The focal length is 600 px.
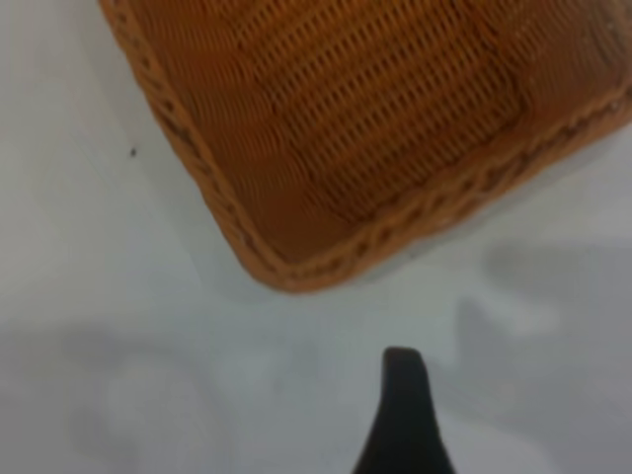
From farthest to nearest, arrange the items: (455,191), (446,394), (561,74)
1. (446,394)
2. (561,74)
3. (455,191)

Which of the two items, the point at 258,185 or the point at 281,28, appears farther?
the point at 281,28

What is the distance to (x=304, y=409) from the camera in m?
0.350

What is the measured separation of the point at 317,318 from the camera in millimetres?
352

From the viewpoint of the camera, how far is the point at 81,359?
38.2 centimetres

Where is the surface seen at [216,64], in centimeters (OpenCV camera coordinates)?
(-5.3, -9.9, 33.8)

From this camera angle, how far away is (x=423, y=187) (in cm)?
34.1

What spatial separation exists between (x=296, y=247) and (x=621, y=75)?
0.153 meters

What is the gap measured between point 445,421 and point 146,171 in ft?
0.764

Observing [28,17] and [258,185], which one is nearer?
[258,185]

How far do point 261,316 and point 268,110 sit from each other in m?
0.123

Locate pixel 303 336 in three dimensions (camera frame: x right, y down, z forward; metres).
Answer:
(-0.004, 0.056, 0.353)

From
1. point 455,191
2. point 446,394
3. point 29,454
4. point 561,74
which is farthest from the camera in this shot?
point 29,454

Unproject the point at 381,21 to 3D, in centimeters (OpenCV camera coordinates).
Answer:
(4.1, -12.8, 35.1)

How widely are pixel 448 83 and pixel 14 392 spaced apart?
1.089 ft

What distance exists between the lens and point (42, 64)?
15.69 inches

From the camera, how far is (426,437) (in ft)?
0.302

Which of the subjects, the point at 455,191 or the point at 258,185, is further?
the point at 258,185

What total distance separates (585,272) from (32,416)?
345 mm

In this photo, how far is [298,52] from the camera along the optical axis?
35.9cm

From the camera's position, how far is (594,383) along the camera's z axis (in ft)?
1.038

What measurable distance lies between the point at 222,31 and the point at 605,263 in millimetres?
252

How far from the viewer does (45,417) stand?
0.387 m
